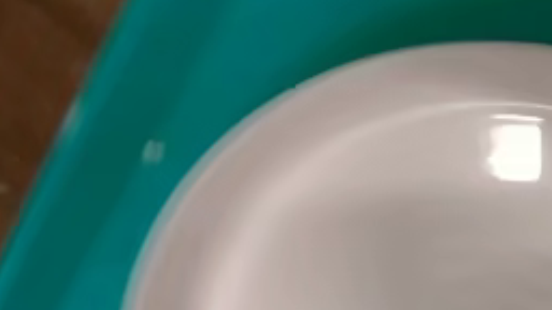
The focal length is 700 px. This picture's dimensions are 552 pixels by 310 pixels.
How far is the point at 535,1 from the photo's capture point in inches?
6.06

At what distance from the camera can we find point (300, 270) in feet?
0.60

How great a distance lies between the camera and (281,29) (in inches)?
7.10

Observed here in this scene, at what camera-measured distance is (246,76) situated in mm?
186

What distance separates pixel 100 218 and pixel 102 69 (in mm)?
45

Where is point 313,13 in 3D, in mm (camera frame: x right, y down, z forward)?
(10, -35, 176)

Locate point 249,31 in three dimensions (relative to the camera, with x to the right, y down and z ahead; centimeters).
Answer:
(-0.6, -3.1, 18.4)

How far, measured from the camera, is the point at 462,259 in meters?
0.16

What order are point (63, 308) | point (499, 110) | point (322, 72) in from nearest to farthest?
point (499, 110) → point (322, 72) → point (63, 308)

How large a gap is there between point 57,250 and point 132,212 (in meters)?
0.02

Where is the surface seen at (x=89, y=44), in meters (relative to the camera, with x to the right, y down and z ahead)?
(-0.049, -0.030, 0.208)

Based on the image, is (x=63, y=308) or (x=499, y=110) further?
(x=63, y=308)

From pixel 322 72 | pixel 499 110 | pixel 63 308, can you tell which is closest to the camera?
pixel 499 110

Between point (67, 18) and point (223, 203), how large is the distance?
0.226 ft

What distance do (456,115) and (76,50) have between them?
10.9cm

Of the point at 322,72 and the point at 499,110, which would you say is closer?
the point at 499,110

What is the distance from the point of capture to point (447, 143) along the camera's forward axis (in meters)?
0.16

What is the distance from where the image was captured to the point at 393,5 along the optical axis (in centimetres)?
16.8

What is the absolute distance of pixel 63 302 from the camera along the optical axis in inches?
8.57

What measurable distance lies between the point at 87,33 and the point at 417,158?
0.327 ft

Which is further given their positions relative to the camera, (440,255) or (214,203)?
(214,203)

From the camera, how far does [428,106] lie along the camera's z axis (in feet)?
0.53

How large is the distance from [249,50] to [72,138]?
0.165 feet
